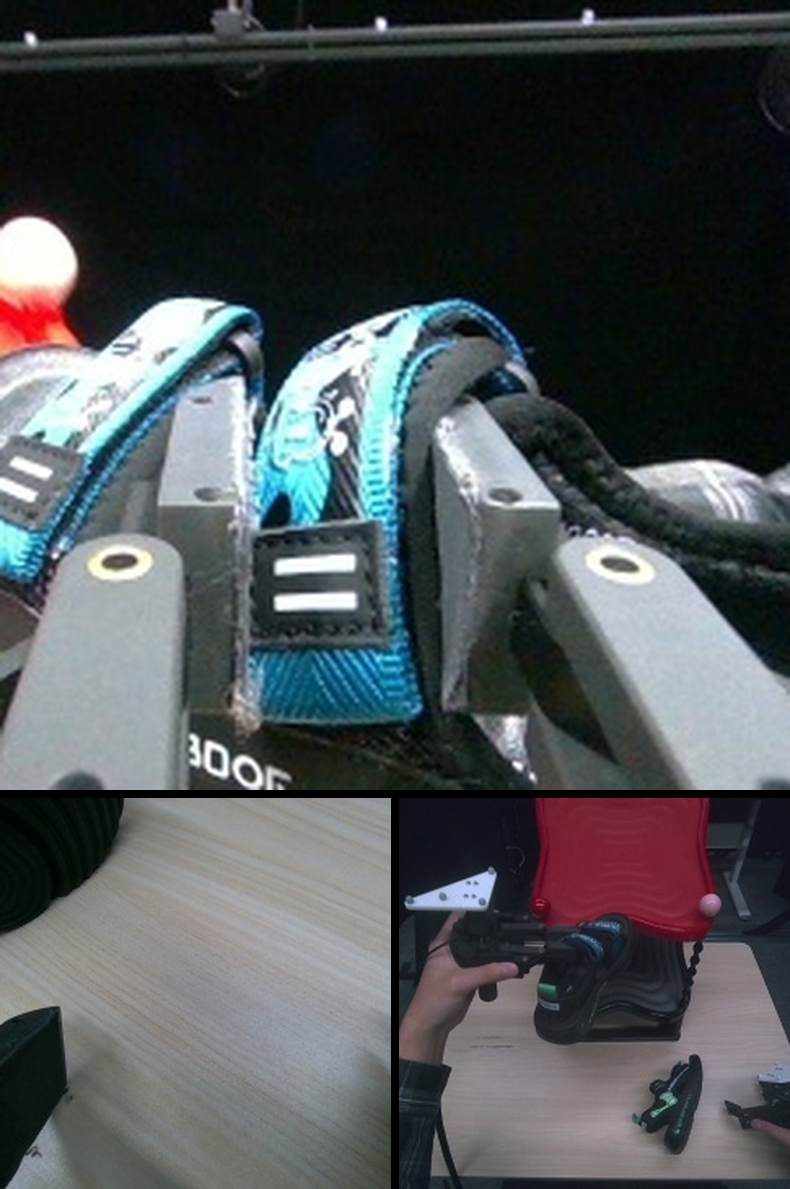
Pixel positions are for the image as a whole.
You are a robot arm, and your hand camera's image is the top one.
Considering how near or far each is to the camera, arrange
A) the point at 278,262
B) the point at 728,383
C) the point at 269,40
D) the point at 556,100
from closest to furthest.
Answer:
the point at 269,40
the point at 556,100
the point at 278,262
the point at 728,383

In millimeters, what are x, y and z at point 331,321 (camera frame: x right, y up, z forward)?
(-124, 141, 1457)

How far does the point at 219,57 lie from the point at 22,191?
469 millimetres

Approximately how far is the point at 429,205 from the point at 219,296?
16.59 inches

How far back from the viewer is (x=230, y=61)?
1153mm

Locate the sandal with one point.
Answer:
(338, 497)

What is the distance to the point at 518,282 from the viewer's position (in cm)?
144.0

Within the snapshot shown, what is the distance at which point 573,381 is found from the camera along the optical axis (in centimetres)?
153.7

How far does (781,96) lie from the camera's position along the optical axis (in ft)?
4.27

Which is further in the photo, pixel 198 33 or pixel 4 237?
pixel 198 33

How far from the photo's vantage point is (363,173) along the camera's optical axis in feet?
4.37

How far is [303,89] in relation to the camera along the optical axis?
1.26 meters

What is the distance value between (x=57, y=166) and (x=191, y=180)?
0.814ft

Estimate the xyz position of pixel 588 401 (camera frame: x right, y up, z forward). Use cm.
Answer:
(36.2, -1.3, 155.9)

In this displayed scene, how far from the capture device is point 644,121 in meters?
1.32

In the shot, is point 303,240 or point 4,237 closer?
point 4,237

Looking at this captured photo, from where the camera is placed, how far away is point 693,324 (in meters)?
1.50

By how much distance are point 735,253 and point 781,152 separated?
0.17 m
